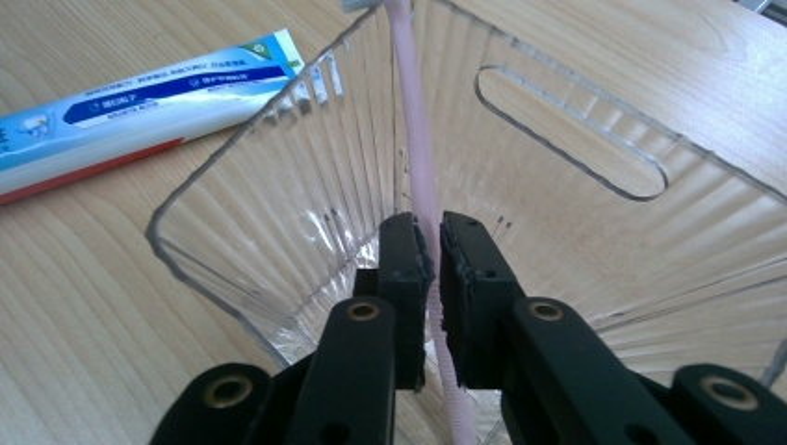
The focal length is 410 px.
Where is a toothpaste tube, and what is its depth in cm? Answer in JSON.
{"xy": [104, 127], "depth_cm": 19.4}
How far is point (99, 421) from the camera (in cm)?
16.6
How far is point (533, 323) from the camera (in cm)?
6.6
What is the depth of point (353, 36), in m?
0.10
